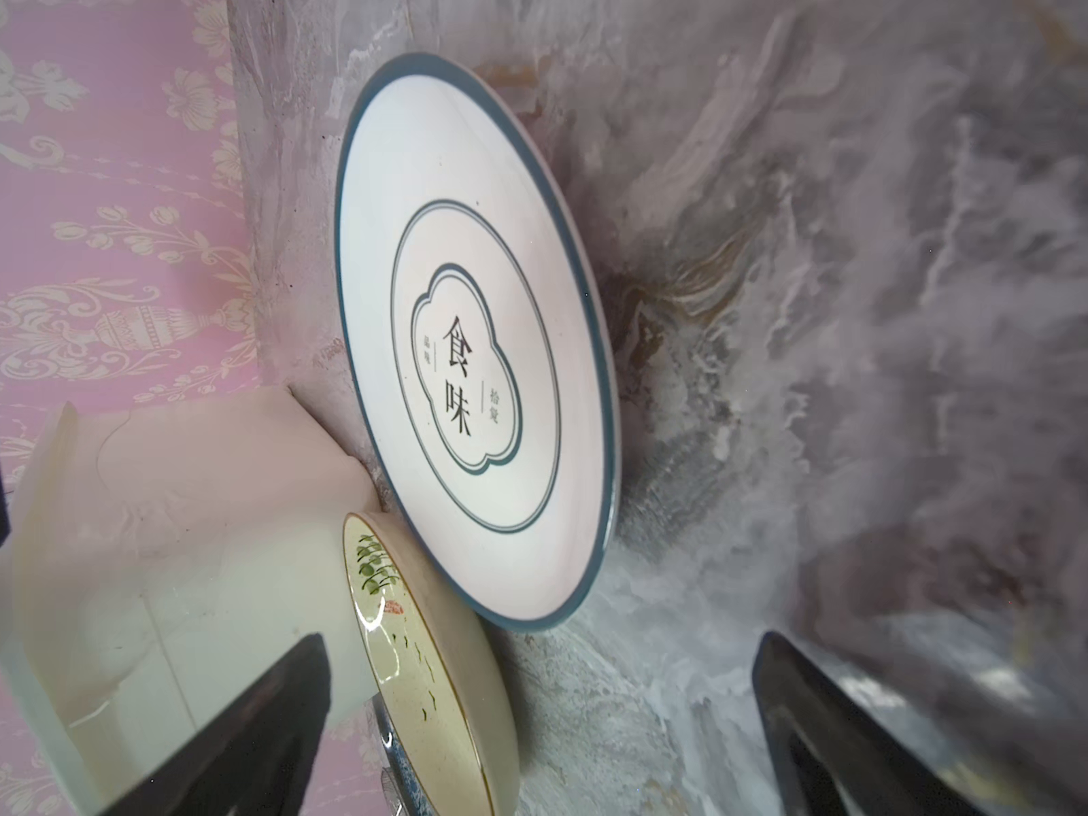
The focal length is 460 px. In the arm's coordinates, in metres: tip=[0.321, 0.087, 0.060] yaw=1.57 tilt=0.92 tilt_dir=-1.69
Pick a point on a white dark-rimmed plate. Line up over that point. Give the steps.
White dark-rimmed plate: pixel (468, 296)
Going straight down, the gripper lands at: (673, 560)
Gap right in the picture ≈ -0.083 m
Gap up in the picture ≈ 0.055 m
Picture right, in the arm's axes = (cos(yaw), sin(yaw)) = (cos(1.57), sin(1.57)) = (0.001, 1.000)
Picture up, in the arm's axes = (-sin(yaw), cos(yaw)) = (-1.000, 0.001)
Move = gap right × picture right + gap up × picture up = -0.083 × (0.001, 1.000) + 0.055 × (-1.000, 0.001) = (-0.055, -0.083) m
Target = tip + move = (0.321, 0.087) + (-0.055, -0.083) = (0.266, 0.004) m
Distance to move = √((-0.055)² + (-0.083)²) = 0.100 m
Lined up before the move (within 0.02 m)? 0.100 ≥ 0.02, so no
